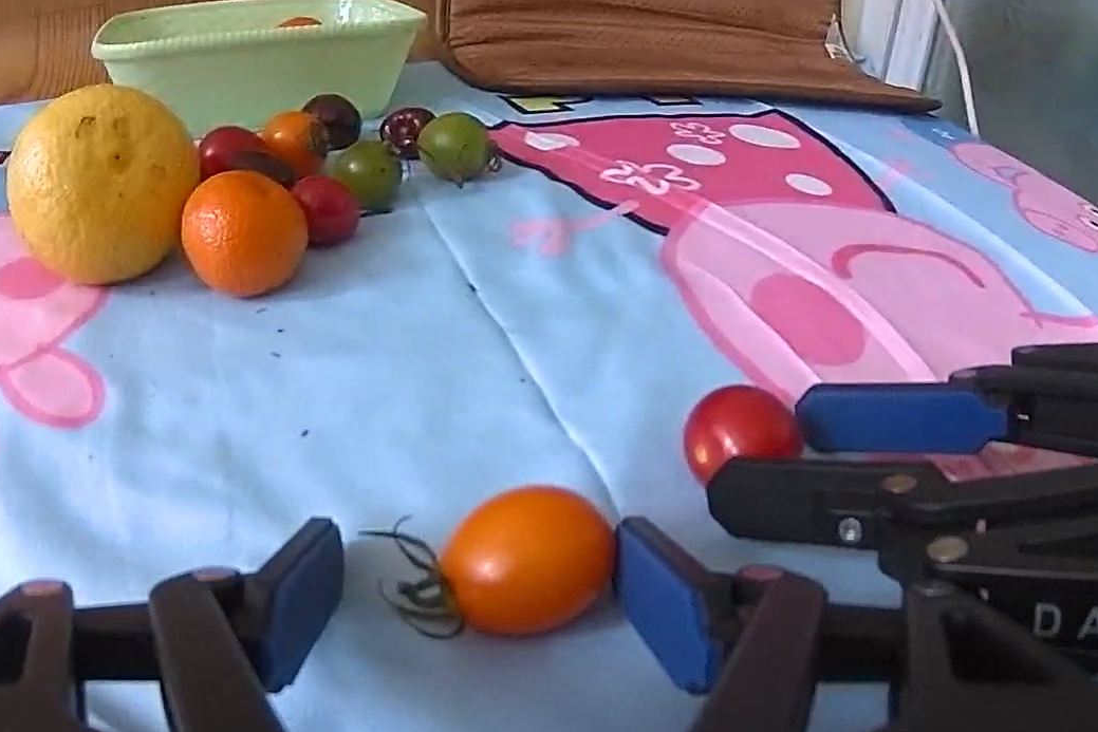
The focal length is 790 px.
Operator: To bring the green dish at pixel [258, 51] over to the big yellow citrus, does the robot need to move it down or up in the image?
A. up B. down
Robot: B
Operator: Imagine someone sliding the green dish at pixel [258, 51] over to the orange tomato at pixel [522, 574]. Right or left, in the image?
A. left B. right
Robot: B
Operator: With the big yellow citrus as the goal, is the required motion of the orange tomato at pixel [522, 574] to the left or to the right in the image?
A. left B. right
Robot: A
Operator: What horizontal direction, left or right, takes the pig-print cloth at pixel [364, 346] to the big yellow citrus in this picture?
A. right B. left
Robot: B
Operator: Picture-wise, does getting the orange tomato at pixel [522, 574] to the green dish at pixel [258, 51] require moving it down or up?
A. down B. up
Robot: B
